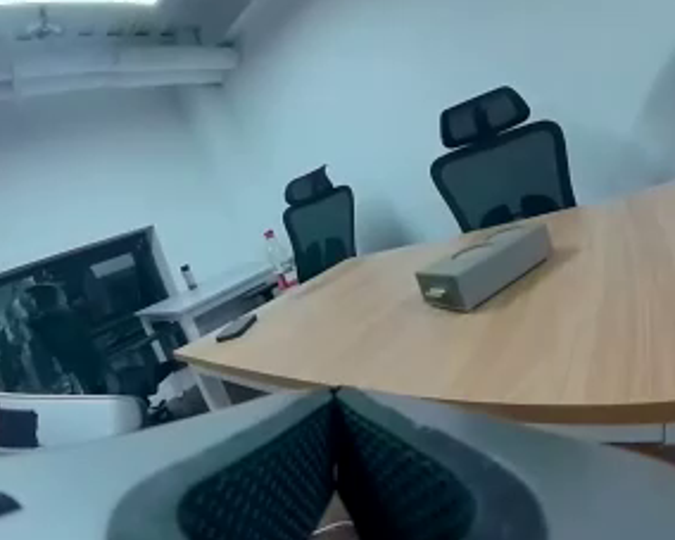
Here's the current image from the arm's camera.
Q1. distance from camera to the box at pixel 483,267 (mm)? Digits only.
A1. 562

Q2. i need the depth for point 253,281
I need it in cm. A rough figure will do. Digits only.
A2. 235

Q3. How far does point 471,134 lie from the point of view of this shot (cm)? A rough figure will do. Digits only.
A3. 130

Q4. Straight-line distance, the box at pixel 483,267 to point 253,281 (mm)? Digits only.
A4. 1961

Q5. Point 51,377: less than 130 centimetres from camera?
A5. No.

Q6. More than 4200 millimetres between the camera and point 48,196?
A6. No.

